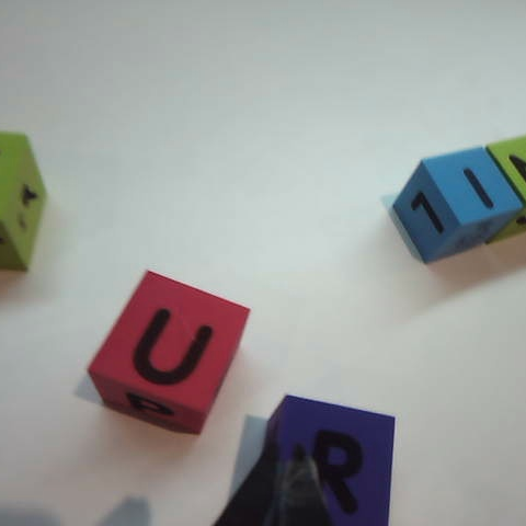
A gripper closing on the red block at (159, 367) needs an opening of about 5.0 cm.
